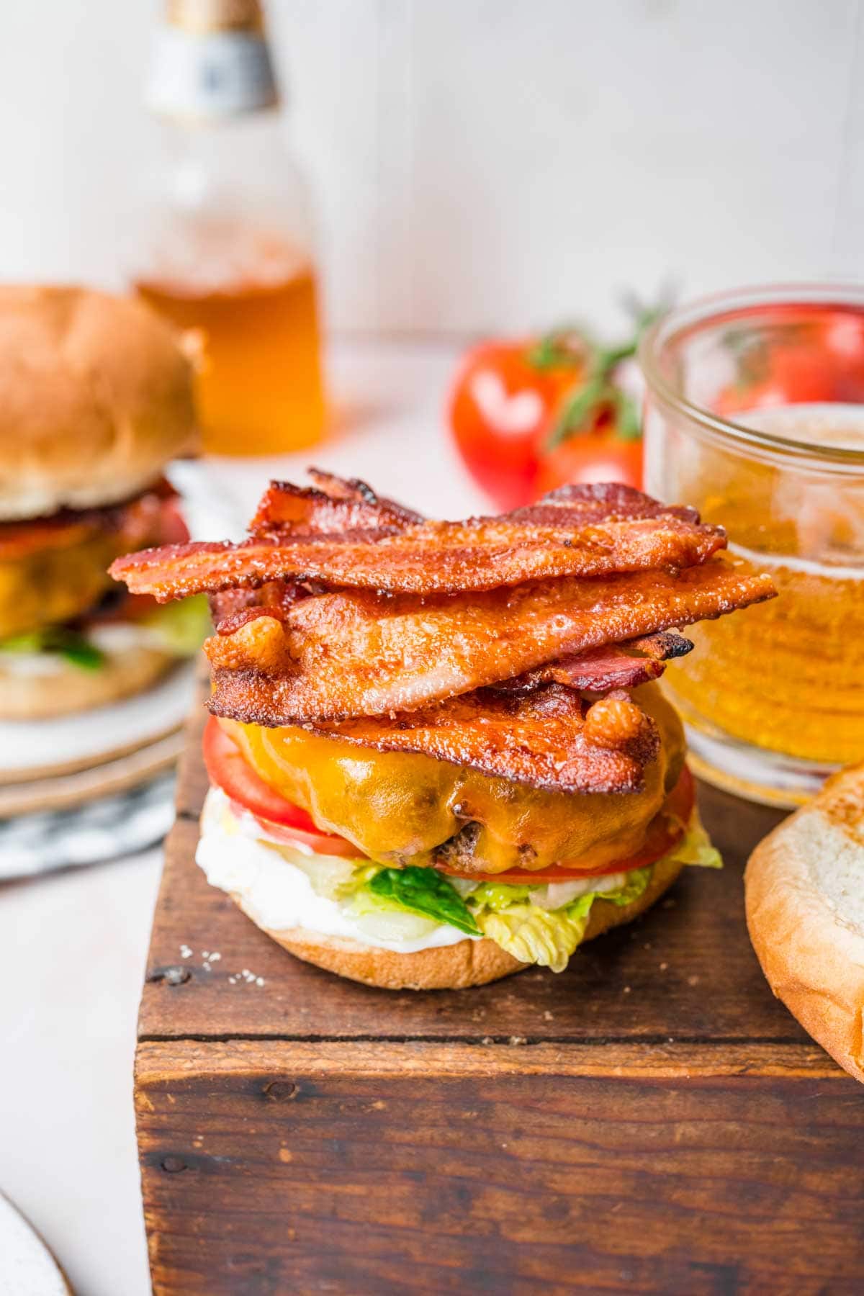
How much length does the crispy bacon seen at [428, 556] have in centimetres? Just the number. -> 13.3
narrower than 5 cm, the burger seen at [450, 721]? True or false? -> false
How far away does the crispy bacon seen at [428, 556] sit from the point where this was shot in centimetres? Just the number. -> 45.2
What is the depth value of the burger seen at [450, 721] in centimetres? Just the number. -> 43.6
